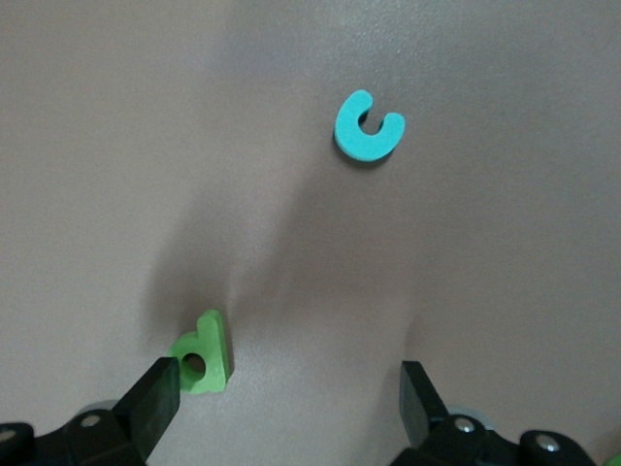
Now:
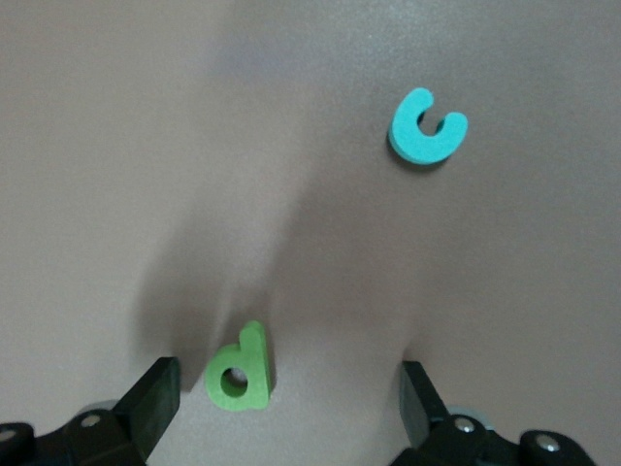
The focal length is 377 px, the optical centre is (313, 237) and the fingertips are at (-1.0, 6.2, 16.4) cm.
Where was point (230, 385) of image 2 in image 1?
[190, 370]
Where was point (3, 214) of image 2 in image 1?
out of view
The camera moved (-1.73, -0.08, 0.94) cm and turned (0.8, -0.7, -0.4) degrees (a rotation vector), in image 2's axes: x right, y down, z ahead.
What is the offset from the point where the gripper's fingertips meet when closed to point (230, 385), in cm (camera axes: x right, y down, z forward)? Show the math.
In image 1: (190, 370)
Lens distortion: small
With the camera's turn undone = (190, 370) rotated by (-0.8, 0.7, 0.4) degrees = (194, 375)
Parallax in x = 194 - 230 = -36 px
Pixels from centre = 194 - 313 = -119 px
Depth = (focal length * move right - pixels from centre * move ahead) / parallax = (377 * (-1.73) - (-119) * 0.94) / (-36) = (-652.21 - (-111.86)) / (-36) = -540.35 / (-36) = 15.0 cm
Right of the camera = (x - centre x) * depth / focal length = (230 - 313) * 15.0 / 377 = -3.3 cm
Down from the camera = (y - centre y) * depth / focal length = (385 - 237) * 15.0 / 377 = 5.9 cm
Offset = (right, down, depth) - fingertips = (-3.3, 5.9, 15.0) - (-1.0, 6.2, 16.4) = (-2.3, -0.3, -1.4) cm
Would closing now pinch that exact spot? maybe
